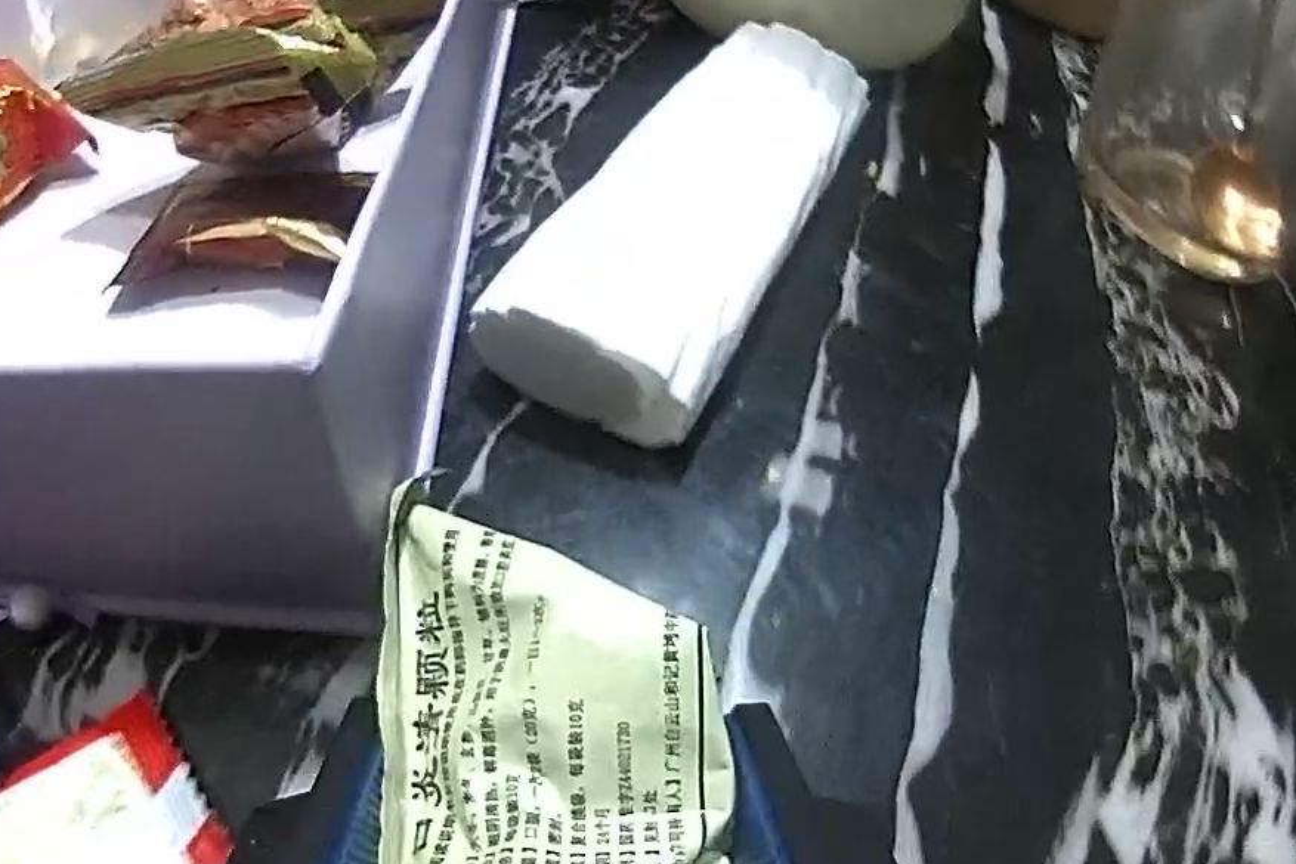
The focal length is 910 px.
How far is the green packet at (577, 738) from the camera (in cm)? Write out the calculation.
Physical size ≈ 4.2 cm
Edge pixels: (383, 738), (726, 738)
Apparent size = 726 − 383 = 343 px
Depth = focal length × physical size ÷ apparent size = 910 × 4.2 ÷ 343 = 11.1 cm
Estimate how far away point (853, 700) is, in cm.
13.2
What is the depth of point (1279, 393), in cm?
17.2
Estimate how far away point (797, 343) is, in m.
0.176
